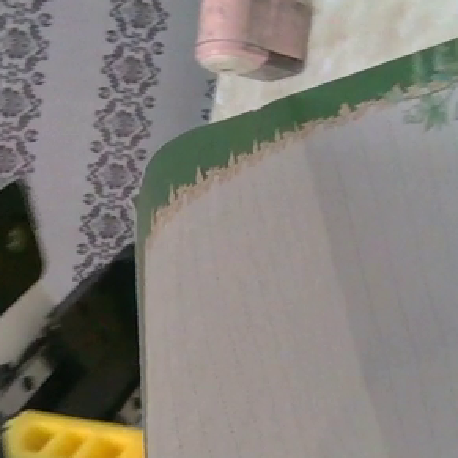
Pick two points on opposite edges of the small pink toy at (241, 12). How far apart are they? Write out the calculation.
True span ~ 9.2 cm
Opposite edges: (202, 7), (308, 22)
Span in the image = sqrt((308 - 202)**2 + (22 - 7)**2) = 107 px
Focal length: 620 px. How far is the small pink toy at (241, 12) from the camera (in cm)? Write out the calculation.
Distance = focal length * true span / span in the image = 620 * 9.2 / 107 = 53.3 cm
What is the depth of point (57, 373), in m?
0.246
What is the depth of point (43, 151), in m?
0.688
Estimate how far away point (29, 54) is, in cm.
65.3
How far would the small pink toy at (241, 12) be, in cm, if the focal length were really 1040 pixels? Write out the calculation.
Distance = focal length * true span / span in the image = 1040 * 9.2 / 107 = 89.4 cm
